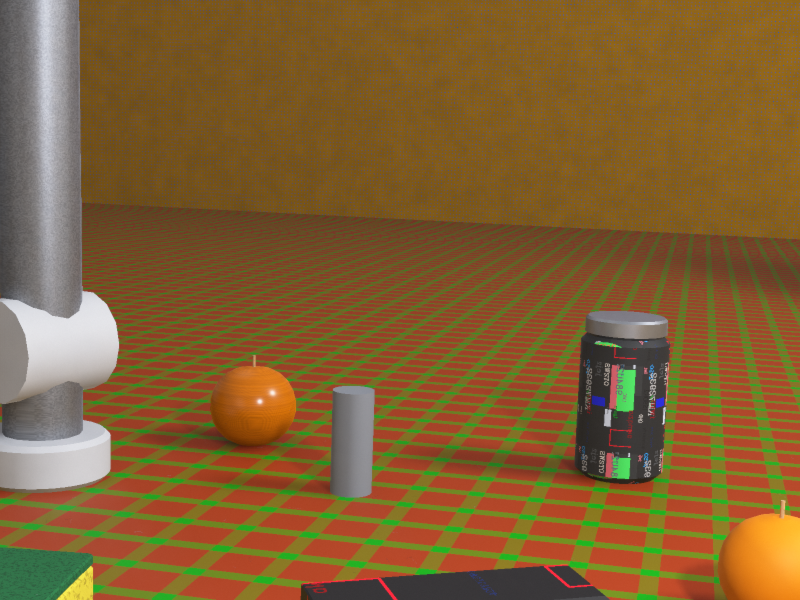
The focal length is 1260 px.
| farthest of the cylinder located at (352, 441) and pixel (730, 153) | pixel (730, 153) |
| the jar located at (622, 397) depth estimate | 995 mm |
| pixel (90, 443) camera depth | 948 mm |
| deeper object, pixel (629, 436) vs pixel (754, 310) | pixel (754, 310) |
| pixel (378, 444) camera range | 1110 mm |
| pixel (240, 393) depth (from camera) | 1058 mm |
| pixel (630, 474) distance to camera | 1003 mm |
